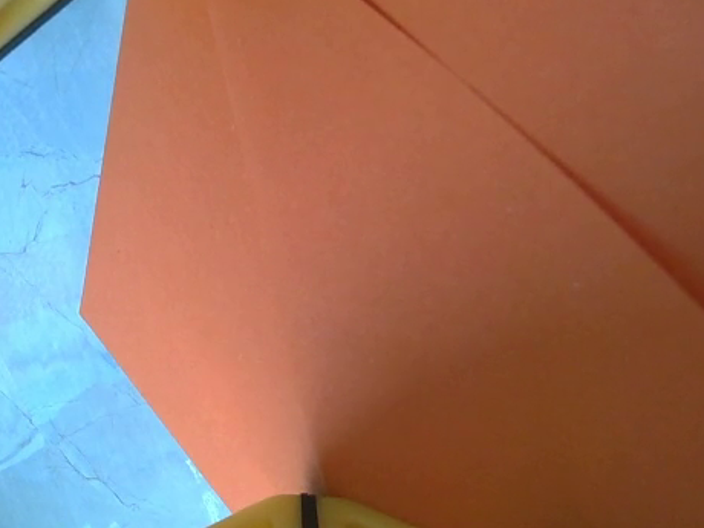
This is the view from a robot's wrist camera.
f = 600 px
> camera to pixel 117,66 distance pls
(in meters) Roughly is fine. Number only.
0.09
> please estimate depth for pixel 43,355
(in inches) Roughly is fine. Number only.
6
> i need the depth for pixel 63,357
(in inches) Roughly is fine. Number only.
6
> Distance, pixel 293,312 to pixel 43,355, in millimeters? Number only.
102
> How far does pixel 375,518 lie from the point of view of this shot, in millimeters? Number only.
80
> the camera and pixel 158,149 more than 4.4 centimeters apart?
Yes.
